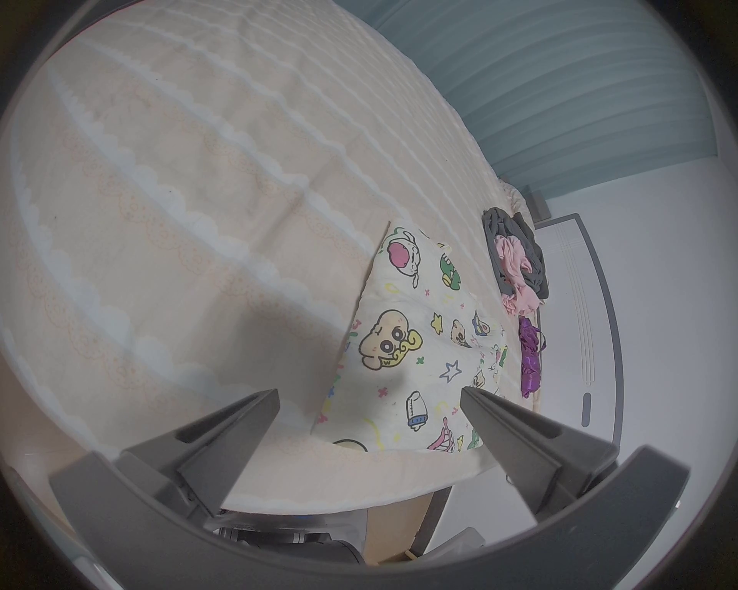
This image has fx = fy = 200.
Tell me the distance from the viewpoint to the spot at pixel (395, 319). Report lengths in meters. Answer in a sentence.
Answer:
I'd estimate 0.139 m.
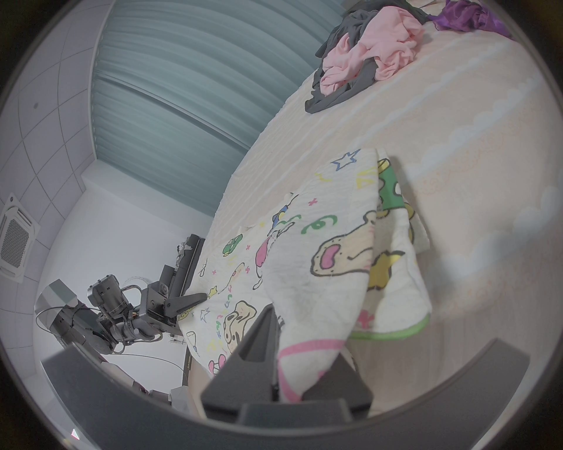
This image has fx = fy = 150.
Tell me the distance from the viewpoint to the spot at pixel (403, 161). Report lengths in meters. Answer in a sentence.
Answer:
I'd estimate 0.097 m.
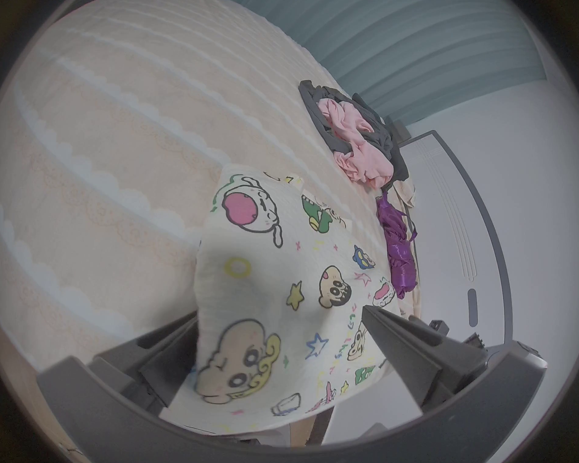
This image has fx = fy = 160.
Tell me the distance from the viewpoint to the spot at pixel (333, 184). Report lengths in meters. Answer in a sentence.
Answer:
I'd estimate 0.267 m.
